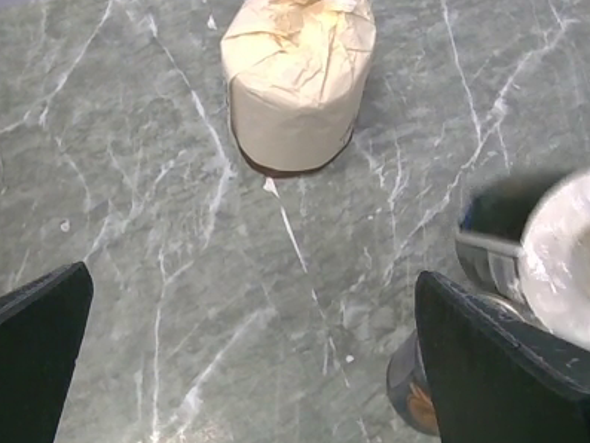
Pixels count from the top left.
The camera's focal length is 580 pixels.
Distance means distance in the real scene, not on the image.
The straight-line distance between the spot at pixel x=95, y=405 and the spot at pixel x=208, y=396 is 8 cm.
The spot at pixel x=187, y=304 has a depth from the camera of 46 cm.
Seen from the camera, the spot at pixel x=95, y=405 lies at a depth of 42 cm.
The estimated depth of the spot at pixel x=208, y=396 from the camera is 43 cm.
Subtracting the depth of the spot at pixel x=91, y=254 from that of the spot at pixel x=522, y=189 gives -12 cm.
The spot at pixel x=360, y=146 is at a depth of 53 cm.
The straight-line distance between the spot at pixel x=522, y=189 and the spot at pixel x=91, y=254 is 33 cm.
